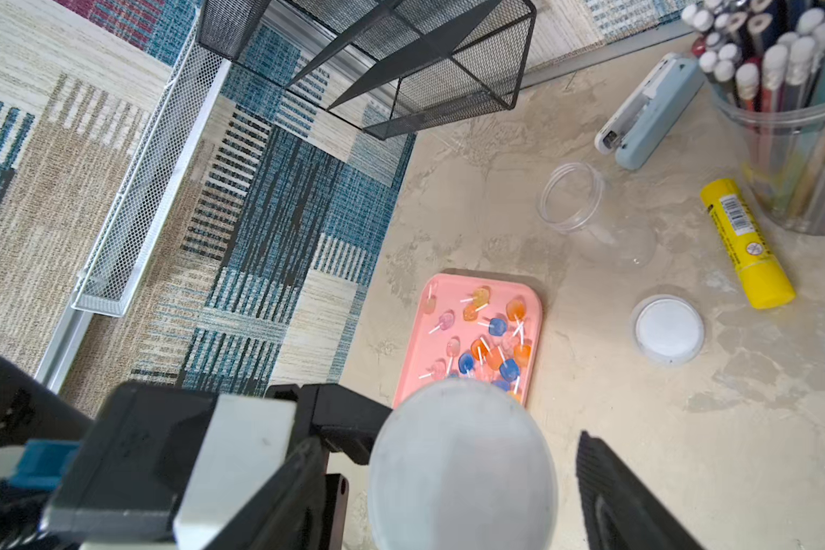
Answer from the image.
Say the lid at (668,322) is blown rightward. Does it drift toward the edge or the middle of the image?
=> the edge
Which half of the frame is the better place to drop a tool that must not touch the lid, left or right?
=> left
